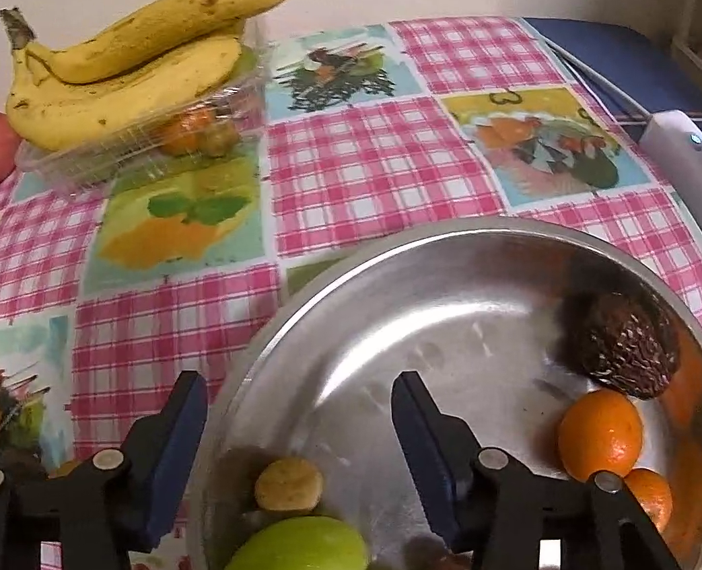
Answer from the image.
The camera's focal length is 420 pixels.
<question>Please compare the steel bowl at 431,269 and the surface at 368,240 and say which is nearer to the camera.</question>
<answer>The steel bowl at 431,269.</answer>
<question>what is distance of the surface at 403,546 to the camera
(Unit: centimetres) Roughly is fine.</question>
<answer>The camera is 14 cm from the surface at 403,546.</answer>
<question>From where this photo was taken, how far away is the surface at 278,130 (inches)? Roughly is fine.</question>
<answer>Somewhere near 11 in.</answer>
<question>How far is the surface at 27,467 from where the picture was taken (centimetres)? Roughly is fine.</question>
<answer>I'd say 14 cm.</answer>
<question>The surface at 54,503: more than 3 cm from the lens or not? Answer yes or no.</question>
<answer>Yes</answer>
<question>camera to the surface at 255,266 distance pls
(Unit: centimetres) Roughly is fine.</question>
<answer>Roughly 21 cm from the viewpoint.</answer>
